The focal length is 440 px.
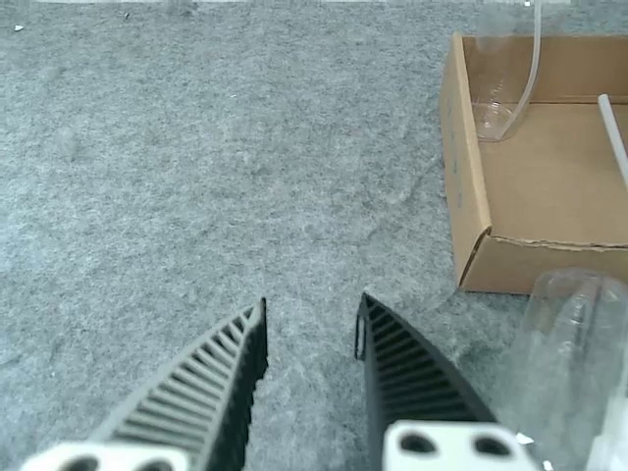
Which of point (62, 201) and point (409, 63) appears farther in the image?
point (409, 63)

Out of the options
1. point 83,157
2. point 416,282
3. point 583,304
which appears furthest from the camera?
point 83,157

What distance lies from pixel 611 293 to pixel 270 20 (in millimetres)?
335

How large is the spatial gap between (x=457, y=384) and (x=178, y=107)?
298 millimetres

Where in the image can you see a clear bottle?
(579, 342)

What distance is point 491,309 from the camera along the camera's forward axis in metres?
0.218

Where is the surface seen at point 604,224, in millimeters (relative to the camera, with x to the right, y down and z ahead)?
(160, -8, 242)

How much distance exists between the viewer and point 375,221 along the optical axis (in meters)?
0.255

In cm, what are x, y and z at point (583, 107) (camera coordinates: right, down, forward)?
(18.1, -8.8, 29.6)

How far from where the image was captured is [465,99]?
0.757ft

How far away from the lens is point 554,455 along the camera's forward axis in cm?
17.9

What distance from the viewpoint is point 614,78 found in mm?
281

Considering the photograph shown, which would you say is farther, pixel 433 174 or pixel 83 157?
pixel 83 157

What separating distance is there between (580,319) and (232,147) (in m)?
0.223

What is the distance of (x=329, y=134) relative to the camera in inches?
11.82

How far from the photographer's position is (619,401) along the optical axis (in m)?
0.180

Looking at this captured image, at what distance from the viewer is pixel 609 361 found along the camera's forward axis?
0.194m

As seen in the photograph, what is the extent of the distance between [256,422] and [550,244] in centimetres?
14.5
